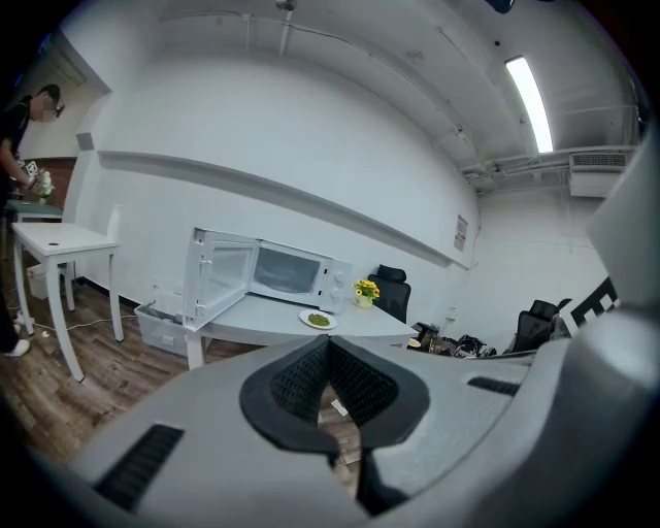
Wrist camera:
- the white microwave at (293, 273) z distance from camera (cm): 73
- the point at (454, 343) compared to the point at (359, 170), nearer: point at (359, 170)
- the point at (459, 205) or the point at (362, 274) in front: point at (362, 274)
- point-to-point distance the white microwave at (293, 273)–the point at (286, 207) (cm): 84
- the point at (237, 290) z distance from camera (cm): 53
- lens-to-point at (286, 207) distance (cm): 134
